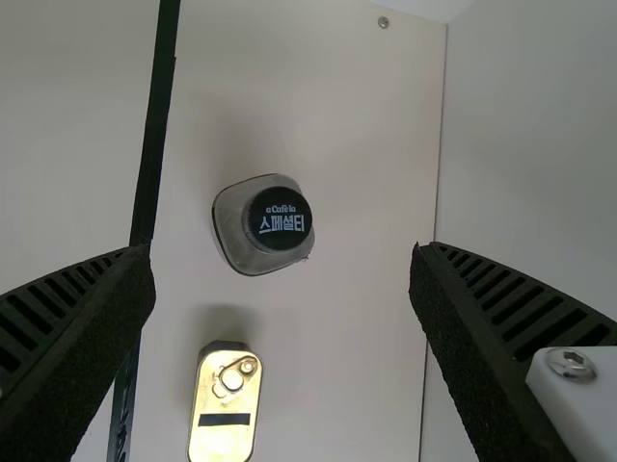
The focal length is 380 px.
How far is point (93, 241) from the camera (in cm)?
33.5
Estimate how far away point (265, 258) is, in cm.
23.8
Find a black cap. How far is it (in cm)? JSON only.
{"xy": [277, 217], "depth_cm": 21.7}
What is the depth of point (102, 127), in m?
0.342
